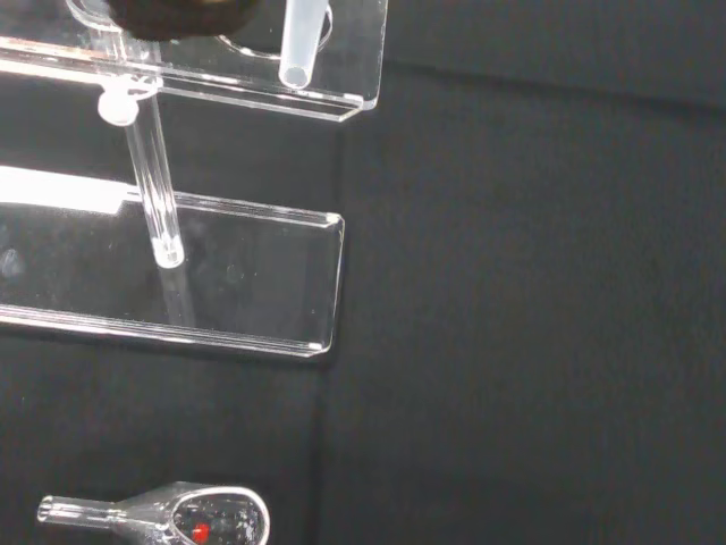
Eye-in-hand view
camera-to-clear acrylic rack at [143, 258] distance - 16 in
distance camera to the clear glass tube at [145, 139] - 12 in
